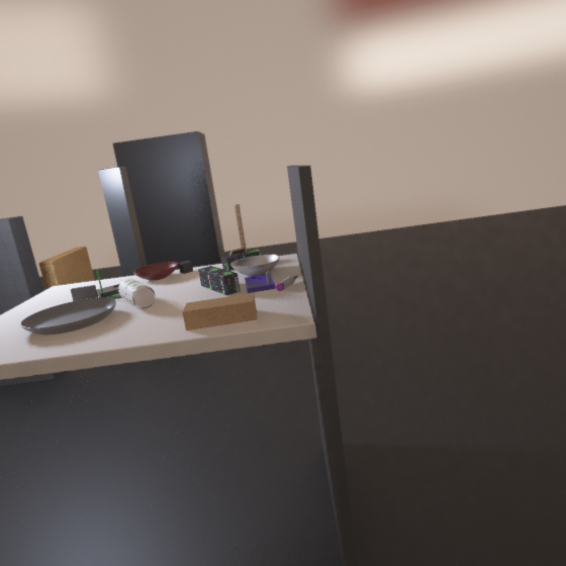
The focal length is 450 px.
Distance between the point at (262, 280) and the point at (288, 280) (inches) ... 3.2
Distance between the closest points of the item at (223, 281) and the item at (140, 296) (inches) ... 5.4
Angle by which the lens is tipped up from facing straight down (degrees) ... 75
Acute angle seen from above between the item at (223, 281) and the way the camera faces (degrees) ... 31
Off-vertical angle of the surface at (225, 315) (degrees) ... 0
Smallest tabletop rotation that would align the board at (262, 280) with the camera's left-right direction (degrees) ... 83
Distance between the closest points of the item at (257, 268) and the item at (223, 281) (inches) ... 2.1
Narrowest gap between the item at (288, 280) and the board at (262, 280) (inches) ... 0.5
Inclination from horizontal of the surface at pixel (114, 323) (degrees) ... 0
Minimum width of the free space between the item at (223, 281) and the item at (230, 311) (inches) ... 5.7
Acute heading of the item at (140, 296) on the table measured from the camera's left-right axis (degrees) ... 57
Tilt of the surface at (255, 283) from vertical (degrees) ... 89
